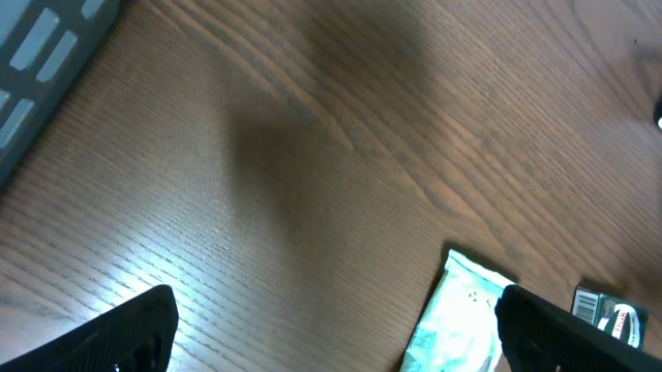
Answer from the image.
The barcode at pixel (584, 309), relative to the gripper: left side or right side? For the barcode at pixel (584, 309), it's right.
In this image, is the pale green packet at pixel (456, 342) less than 0.4 meters from the tips of the fingers? yep
Teleop question: on the wrist feed, do I drive up or down to aim at the barcode at pixel (584, 309)? In the picture, down.
Tool tip moves 0.3 meters along its heading. Still short of the barcode at pixel (584, 309) afterwards? nope
